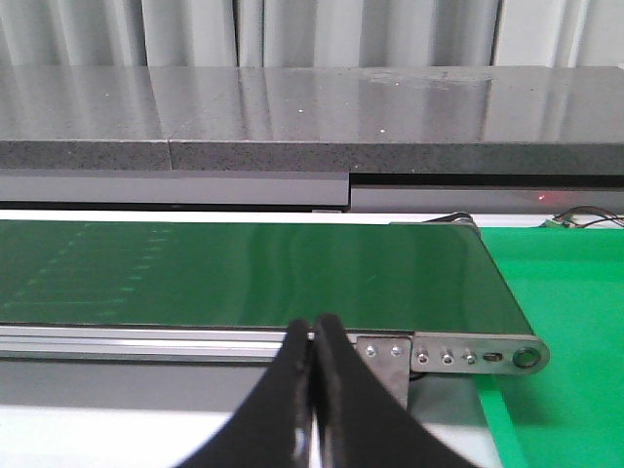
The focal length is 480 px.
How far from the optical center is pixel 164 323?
30.9 cm

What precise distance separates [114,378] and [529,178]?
508mm

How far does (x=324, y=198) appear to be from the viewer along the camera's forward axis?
2.021 feet

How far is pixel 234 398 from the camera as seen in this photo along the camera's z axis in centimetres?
34.5

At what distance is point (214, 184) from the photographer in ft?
2.018

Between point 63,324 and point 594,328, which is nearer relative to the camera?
point 63,324

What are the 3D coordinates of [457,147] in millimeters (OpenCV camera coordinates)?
(173, -87, 560)

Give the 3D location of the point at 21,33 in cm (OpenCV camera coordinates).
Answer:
(-66.5, -43.8, 112.2)

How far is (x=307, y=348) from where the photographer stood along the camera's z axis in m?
0.096

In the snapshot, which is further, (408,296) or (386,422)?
(408,296)

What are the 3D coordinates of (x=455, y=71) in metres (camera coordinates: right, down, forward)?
(0.304, -0.312, 0.999)

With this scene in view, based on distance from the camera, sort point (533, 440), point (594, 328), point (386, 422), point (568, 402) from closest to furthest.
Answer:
1. point (386, 422)
2. point (533, 440)
3. point (568, 402)
4. point (594, 328)

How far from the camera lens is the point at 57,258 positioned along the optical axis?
0.382 m

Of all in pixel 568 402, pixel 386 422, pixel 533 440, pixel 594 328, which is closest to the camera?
pixel 386 422

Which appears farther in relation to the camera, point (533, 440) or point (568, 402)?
point (568, 402)

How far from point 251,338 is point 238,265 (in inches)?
3.14

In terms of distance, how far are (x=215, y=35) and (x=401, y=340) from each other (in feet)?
3.052

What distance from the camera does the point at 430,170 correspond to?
22.65 inches

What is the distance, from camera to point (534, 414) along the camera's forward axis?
0.323m

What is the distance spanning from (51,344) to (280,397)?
0.289 meters

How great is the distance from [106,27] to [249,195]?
73.8 centimetres

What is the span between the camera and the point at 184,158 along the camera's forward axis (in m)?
0.589

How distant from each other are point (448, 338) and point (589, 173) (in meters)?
0.384
